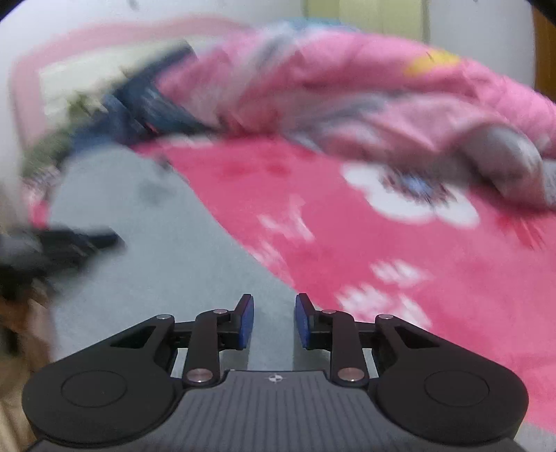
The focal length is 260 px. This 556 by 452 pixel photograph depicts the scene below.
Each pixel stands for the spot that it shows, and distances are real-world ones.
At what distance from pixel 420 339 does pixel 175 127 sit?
744mm

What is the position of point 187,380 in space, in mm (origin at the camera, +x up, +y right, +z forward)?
(-35, -22, 56)

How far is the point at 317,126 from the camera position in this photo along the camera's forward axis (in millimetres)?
502

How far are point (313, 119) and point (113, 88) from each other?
1.946 feet

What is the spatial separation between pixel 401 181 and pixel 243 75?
0.39 meters

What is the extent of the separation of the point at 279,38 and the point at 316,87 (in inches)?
5.49

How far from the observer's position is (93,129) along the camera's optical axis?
19.97 inches

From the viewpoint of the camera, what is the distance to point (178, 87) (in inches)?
20.88

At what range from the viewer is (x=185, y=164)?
18.58 inches

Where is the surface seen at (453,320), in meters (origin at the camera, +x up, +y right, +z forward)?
(-0.069, 0.151, 0.177)

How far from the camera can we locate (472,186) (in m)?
0.38

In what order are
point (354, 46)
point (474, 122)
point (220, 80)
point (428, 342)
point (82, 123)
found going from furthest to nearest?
point (82, 123) > point (220, 80) > point (354, 46) > point (474, 122) > point (428, 342)

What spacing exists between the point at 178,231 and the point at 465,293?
299mm

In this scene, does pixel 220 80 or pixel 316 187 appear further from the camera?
pixel 220 80

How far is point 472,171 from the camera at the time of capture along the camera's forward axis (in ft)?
1.22

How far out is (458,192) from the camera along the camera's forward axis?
0.37 meters

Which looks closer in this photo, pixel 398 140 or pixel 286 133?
pixel 398 140

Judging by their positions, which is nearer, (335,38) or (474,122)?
(474,122)

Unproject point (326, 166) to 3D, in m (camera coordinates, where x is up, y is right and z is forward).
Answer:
(0.130, 0.091, 0.452)

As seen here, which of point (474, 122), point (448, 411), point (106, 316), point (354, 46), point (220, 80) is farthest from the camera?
point (220, 80)

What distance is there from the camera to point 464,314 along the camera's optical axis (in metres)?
0.18

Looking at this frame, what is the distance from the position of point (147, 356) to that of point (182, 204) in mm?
257

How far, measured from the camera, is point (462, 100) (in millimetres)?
343
